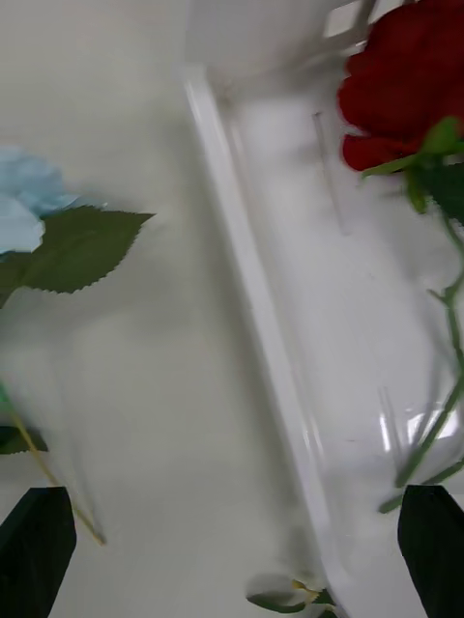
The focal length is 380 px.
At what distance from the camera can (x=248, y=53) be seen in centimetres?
19.6

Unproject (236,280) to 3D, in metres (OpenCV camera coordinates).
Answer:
(0.006, -0.020, 0.254)

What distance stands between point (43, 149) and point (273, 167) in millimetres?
149

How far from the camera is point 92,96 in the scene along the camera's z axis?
237 mm

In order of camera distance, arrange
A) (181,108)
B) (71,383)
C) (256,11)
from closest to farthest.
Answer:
(256,11) < (181,108) < (71,383)

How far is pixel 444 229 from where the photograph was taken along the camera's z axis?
0.23m

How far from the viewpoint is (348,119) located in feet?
0.64

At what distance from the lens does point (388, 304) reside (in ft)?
0.79

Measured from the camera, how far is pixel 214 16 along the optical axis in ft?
0.54

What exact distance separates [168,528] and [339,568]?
127mm

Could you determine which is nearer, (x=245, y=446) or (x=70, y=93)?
(x=70, y=93)

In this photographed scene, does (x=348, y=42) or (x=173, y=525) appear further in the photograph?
(x=173, y=525)

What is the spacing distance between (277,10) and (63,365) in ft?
0.81

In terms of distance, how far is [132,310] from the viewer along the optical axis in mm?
260

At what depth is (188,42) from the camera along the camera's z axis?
179mm

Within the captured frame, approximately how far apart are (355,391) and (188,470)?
134 mm

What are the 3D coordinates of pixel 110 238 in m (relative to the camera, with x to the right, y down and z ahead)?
(-0.072, -0.044, 0.234)

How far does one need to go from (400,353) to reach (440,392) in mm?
38

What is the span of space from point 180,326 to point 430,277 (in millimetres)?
164

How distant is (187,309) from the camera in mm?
259

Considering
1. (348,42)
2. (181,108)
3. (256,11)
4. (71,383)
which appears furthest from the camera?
(71,383)

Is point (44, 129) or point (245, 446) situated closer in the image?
point (44, 129)

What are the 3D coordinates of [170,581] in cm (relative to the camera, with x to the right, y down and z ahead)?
(-4.5, 21.6, 29.9)
